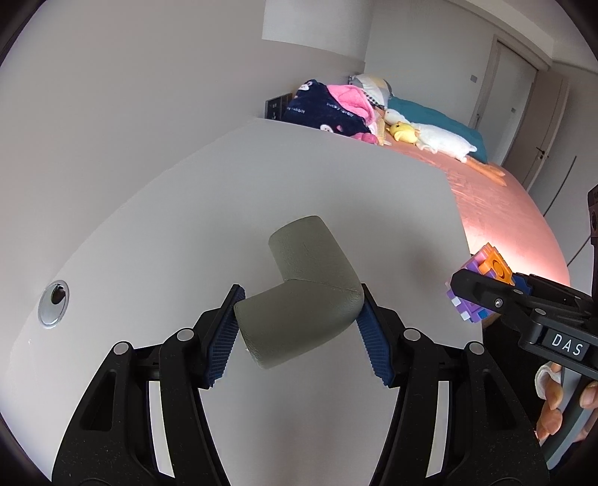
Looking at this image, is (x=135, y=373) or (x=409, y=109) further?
(x=409, y=109)

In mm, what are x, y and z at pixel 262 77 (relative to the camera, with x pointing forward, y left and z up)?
(480, 96, 410)

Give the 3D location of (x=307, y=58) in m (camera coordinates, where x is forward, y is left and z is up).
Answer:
(0.669, -0.026, 0.672)

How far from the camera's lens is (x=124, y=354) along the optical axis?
5.6cm

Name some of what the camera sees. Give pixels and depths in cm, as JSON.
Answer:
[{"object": "grey L-shaped foam corner guard", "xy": [302, 295], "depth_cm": 9.6}, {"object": "white desk", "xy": [186, 232], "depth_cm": 24.4}, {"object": "cube", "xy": [486, 272], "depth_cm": 11.2}]

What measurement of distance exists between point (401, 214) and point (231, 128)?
398 millimetres

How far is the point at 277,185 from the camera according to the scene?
324 millimetres

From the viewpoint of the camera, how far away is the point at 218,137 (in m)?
0.431

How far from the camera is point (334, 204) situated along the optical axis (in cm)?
30.8

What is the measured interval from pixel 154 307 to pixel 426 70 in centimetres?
324.3

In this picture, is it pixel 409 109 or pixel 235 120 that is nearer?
pixel 235 120

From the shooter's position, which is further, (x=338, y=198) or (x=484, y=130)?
(x=484, y=130)

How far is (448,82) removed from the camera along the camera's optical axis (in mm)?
1949

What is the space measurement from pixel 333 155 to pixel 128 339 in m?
0.425

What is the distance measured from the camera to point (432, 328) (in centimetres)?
19.3

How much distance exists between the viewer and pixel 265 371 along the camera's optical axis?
15.6 centimetres

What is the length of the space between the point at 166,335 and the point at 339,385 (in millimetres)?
149

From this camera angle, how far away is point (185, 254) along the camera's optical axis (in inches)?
8.78
